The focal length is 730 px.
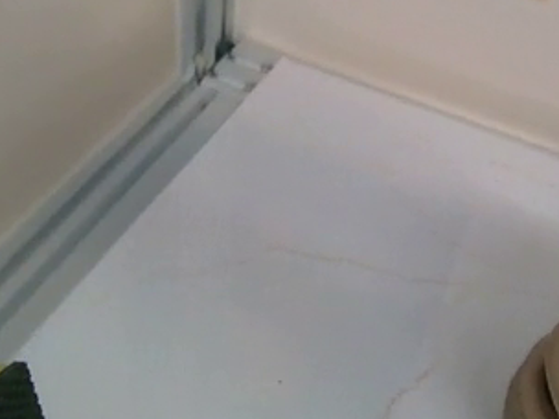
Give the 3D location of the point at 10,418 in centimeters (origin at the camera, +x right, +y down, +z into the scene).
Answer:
(-3.3, 2.5, 9.7)

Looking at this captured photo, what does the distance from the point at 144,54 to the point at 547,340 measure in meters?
0.397

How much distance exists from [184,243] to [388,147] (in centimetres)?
17.1

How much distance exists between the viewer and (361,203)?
0.500 metres

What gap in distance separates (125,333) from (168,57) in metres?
0.284

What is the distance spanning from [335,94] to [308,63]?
2.12 inches

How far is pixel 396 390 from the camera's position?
407 millimetres

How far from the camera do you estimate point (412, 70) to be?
58.3 cm

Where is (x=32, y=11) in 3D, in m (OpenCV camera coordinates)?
(-0.147, -0.119, 0.445)

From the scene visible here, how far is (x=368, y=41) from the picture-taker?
584 mm

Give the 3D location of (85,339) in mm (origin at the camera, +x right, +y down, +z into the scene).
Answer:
(-104, 69, 420)

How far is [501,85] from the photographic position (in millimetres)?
555

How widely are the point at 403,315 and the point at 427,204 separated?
0.313 feet

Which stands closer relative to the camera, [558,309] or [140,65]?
[558,309]

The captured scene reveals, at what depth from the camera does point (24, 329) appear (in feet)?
1.408

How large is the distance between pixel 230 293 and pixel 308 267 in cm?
5.1

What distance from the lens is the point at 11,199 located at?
1.676 feet

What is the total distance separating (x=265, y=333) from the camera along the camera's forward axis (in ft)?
1.403

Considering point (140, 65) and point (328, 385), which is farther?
point (140, 65)

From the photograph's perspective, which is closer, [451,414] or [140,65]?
[451,414]

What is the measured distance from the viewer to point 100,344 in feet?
1.373
